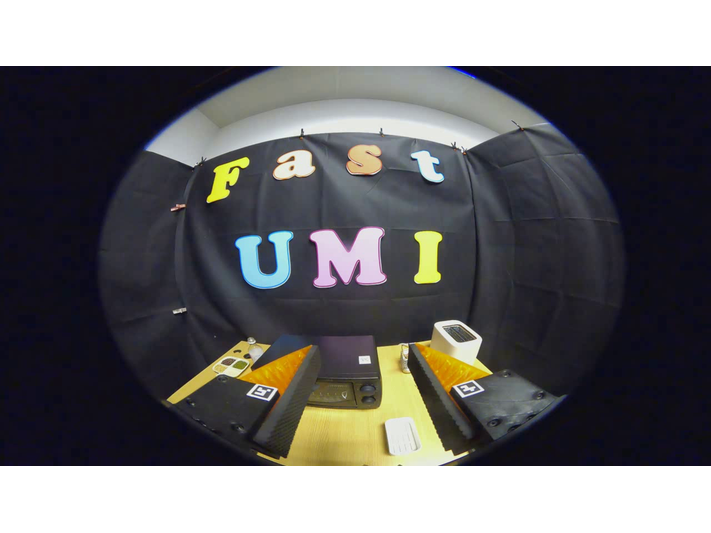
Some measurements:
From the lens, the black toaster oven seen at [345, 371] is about 36 cm away.
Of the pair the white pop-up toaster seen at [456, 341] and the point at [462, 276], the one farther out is the point at [462, 276].
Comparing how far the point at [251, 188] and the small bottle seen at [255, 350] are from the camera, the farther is the point at [251, 188].
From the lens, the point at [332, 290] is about 85 cm away.
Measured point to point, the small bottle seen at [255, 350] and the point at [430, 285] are 85 cm apart.
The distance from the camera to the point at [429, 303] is 89 cm.
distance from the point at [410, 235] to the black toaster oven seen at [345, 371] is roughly 74 cm
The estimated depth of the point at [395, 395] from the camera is 43 cm.
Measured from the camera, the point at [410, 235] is 86 cm away.
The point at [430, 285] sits 89 cm from the camera.
